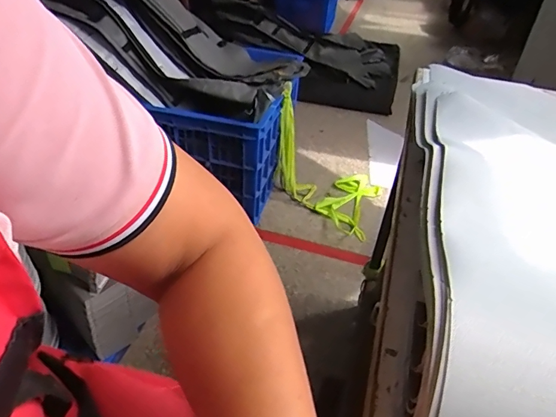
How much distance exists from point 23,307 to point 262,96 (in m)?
1.153

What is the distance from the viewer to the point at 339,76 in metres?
2.460

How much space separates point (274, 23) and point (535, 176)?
222.5 centimetres

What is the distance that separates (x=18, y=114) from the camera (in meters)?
0.180

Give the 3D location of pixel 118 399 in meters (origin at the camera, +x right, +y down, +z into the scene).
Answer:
(-0.134, 0.160, 0.363)

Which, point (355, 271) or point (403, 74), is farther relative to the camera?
point (403, 74)

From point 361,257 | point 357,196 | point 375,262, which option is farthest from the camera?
point 357,196

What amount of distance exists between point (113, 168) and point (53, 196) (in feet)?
0.100

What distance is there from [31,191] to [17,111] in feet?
0.120

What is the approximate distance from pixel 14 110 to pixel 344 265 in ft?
4.377

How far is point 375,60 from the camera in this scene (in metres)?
2.632

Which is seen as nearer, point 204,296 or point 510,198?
point 204,296

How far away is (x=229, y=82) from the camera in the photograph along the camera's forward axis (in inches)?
55.86

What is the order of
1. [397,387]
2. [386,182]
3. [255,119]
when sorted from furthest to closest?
1. [386,182]
2. [255,119]
3. [397,387]

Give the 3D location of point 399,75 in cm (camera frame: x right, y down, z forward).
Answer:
(74.7, -81.3, 265.3)

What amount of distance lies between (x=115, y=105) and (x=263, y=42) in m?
2.594

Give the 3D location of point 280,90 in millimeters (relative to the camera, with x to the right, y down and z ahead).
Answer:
(7, -395, 1454)

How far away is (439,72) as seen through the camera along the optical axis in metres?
0.937

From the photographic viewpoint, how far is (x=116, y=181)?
8.65 inches

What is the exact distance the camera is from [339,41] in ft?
8.806

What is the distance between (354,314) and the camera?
1287 mm

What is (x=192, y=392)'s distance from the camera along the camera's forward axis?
259 millimetres

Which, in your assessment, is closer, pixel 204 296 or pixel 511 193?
pixel 204 296
